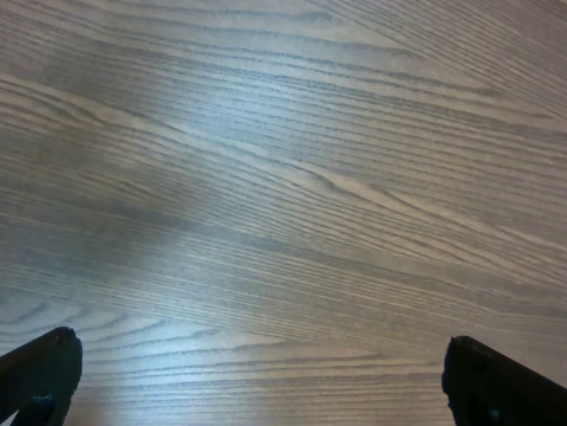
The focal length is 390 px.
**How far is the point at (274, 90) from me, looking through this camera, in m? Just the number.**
0.311

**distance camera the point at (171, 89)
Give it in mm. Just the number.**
287

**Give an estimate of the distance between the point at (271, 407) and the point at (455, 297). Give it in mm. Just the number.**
225

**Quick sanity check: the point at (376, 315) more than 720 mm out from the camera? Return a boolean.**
false

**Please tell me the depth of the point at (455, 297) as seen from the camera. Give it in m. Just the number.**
0.419

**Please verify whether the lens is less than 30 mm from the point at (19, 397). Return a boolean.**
false

